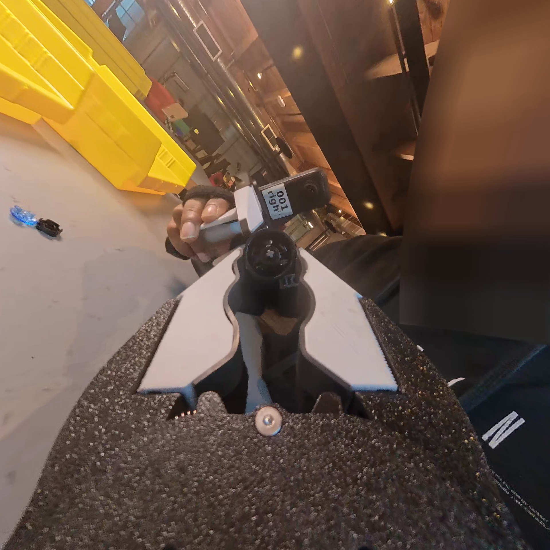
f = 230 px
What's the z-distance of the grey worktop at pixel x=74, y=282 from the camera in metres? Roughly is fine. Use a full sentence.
Relative to the camera, the grey worktop at pixel x=74, y=282 sits at a depth of 0.17 m.
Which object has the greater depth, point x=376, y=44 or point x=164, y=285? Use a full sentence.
Out of point x=376, y=44 and point x=164, y=285, the one further from the camera is point x=376, y=44.
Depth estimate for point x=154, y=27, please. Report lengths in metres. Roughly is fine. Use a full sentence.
The camera's distance to point x=154, y=27 comes out to 4.04 m.
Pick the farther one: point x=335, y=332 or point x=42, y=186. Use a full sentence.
Depth comparison of point x=335, y=332 and point x=42, y=186: the farther is point x=42, y=186.
